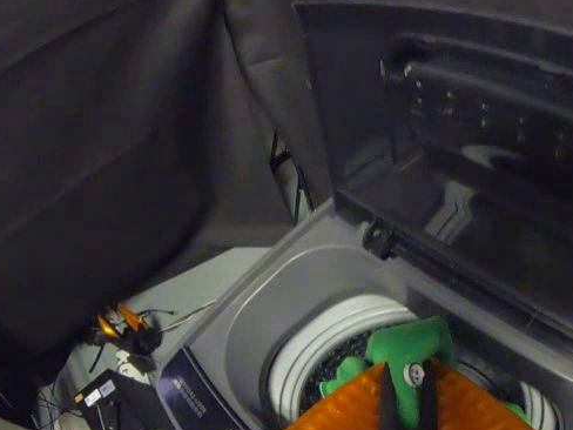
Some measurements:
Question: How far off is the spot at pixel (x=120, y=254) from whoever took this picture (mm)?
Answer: 1072 millimetres

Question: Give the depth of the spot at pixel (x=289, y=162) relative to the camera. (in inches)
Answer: 43.9 inches

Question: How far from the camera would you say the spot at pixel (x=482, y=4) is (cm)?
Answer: 42.8 centimetres

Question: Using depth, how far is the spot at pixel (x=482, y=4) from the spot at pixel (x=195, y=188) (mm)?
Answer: 900 millimetres

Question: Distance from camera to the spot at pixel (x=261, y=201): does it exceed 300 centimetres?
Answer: no

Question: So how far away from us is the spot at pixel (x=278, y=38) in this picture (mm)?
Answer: 789 millimetres

